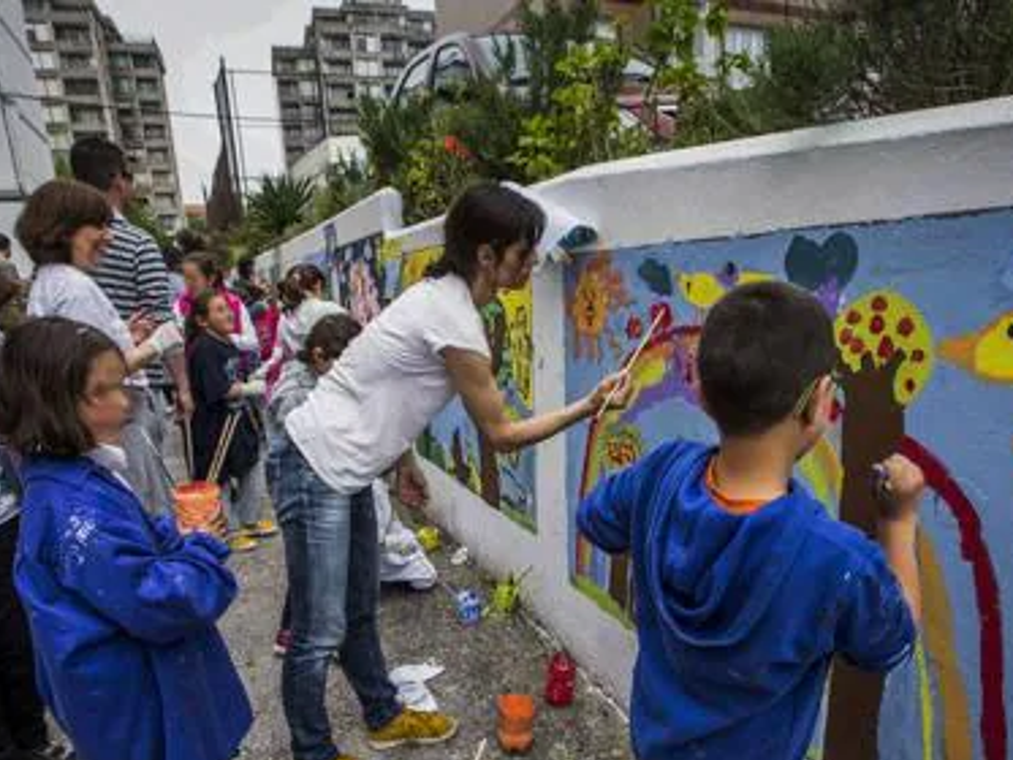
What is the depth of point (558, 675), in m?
2.865
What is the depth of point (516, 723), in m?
2.617
